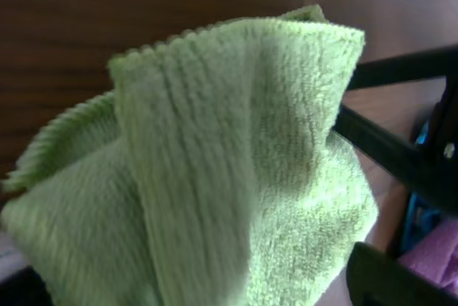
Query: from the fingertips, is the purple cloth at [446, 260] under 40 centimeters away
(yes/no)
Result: yes
